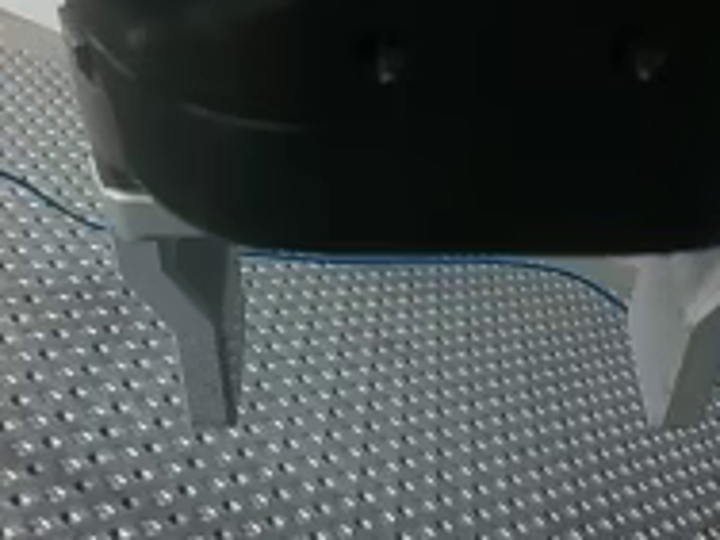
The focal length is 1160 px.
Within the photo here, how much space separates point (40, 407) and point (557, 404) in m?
0.318

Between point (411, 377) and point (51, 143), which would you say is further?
point (51, 143)

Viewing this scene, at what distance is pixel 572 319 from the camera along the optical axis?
2.639 feet

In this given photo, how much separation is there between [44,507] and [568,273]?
0.518m

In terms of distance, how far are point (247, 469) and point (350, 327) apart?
0.547 feet

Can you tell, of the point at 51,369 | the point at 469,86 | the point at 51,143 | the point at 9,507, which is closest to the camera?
the point at 469,86

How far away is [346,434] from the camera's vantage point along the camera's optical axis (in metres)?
0.572

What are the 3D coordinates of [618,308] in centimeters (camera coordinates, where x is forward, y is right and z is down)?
(85.5, 19.0, 2.8)

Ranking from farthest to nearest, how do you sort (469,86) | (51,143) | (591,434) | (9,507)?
1. (51,143)
2. (591,434)
3. (9,507)
4. (469,86)

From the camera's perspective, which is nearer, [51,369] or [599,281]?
[51,369]

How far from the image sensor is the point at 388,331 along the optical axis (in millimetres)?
682

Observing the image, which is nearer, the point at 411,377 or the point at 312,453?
the point at 312,453

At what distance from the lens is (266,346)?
2.012 ft

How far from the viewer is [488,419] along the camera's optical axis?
64.0cm

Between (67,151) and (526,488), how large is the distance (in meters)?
0.345

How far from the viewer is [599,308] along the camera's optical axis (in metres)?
0.841

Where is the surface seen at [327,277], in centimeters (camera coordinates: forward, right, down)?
(70.9, -2.0, 0.5)

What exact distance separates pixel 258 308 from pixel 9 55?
0.298 m

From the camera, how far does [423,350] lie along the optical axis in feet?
2.232

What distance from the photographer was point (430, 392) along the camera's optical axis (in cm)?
63.9

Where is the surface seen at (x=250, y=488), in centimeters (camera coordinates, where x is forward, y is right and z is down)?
(50.6, -4.8, 9.6)

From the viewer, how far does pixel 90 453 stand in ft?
1.583

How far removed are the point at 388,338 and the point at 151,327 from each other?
0.495ft
